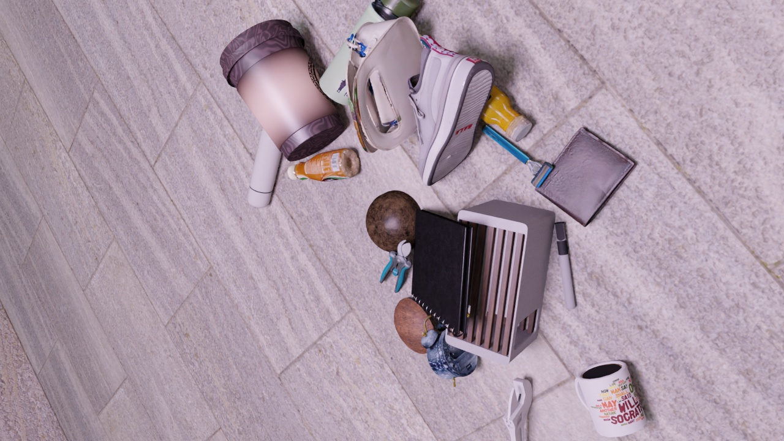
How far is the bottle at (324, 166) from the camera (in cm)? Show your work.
Opposite edges: (287, 171), (360, 161)
Real size ≈ 14.9 cm
Size in the image = √((360 - 287)² + (171 - 161)²) = 74 px
Focal length ≈ 560 px
Depth = focal length · real size / size in the image = 560 · 14.9 / 74 = 112.8 cm
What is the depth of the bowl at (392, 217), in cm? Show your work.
Opposite edges: (391, 190), (391, 251)
Real size ≈ 11.5 cm
Size in the image = 251 - 190 = 61 px
Depth = focal length · real size / size in the image = 560 · 11.5 / 61 = 105.6 cm
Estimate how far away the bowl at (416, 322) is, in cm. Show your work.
Opposite edges: (413, 299), (414, 351)
Real size ≈ 9.9 cm
Size in the image = √((414 - 413)² + (351 - 299)²) = 52 px
Depth = focal length · real size / size in the image = 560 · 9.9 / 52 = 106.6 cm
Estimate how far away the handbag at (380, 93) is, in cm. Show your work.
Opposite edges: (387, 20), (384, 150)
Real size ≈ 21.3 cm
Size in the image = √((387 - 384)² + (150 - 20)²) = 130 px
Depth = focal length · real size / size in the image = 560 · 21.3 / 130 = 91.8 cm
